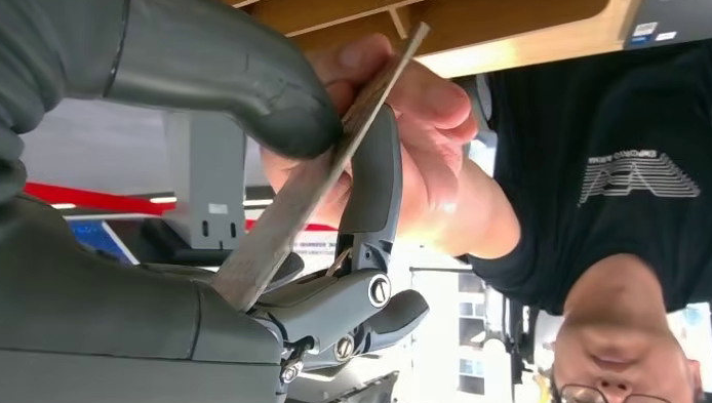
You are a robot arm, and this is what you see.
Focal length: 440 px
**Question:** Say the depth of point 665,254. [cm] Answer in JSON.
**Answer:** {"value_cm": 64.4}

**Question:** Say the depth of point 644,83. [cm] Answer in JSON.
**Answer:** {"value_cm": 69.7}

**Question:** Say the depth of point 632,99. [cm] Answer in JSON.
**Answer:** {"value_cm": 70.2}

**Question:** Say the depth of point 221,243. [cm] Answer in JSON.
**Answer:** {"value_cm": 137.1}

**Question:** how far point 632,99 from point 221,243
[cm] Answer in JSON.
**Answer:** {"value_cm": 112.1}

